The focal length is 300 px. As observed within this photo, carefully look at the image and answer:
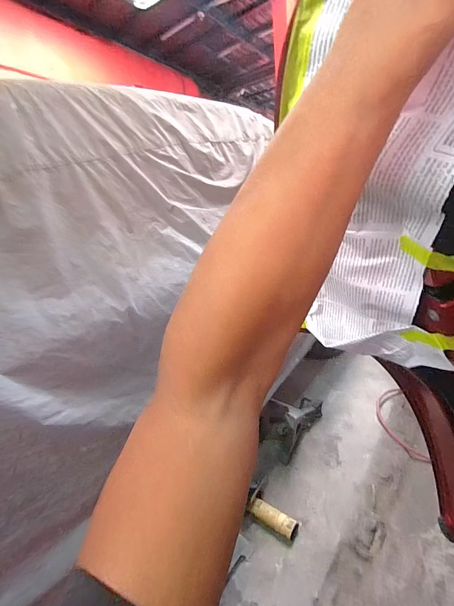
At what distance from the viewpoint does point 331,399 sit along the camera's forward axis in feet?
4.673

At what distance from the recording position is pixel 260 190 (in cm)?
15.2

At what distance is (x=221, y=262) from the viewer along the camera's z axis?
15.5 centimetres

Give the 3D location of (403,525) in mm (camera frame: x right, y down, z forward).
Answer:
(553, 695, 929)

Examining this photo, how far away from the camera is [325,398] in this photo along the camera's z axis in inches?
56.30

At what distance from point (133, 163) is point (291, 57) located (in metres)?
0.666

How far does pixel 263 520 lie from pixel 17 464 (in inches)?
29.09

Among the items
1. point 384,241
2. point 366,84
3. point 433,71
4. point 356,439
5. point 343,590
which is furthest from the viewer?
point 356,439

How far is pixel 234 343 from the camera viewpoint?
151 millimetres

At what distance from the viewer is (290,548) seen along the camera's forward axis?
867 mm

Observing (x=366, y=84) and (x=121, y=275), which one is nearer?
(x=366, y=84)

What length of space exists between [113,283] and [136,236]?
0.509 ft

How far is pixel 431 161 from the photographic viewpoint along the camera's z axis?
0.187 metres

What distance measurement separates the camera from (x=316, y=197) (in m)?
0.144

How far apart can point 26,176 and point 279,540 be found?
1.160 metres

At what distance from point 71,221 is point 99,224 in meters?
0.061

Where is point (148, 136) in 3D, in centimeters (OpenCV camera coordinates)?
(-22.4, -47.1, 84.3)

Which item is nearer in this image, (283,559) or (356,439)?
(283,559)

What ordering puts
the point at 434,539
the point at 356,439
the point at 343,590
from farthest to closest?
the point at 356,439, the point at 434,539, the point at 343,590

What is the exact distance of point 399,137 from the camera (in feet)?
0.661

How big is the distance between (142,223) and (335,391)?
122.5cm

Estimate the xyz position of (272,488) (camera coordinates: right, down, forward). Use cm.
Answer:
(16.0, 65.3, 104.5)

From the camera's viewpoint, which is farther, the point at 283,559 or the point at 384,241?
the point at 283,559
